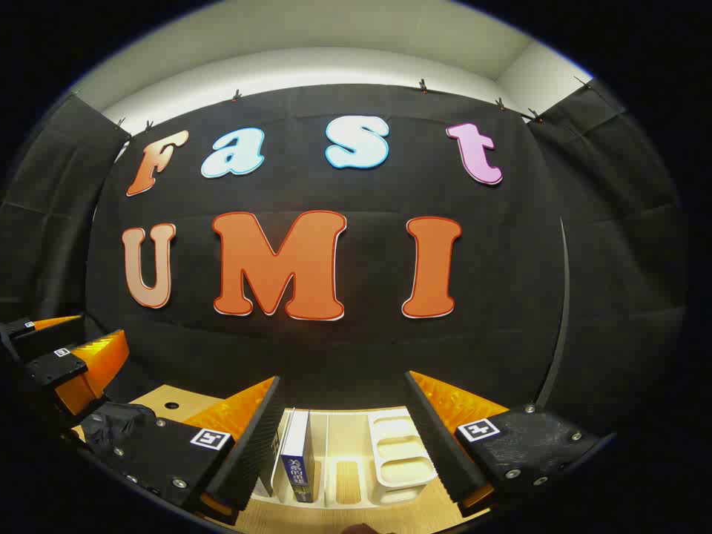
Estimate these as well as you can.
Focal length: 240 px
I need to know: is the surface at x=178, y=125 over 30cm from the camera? Yes
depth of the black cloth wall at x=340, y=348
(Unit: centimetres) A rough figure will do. 61cm
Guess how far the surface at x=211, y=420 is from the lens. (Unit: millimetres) 72mm
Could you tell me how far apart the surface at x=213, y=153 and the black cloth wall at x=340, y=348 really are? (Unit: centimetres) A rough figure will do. 77cm
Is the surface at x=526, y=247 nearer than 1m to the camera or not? Yes
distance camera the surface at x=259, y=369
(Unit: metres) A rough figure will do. 0.59m
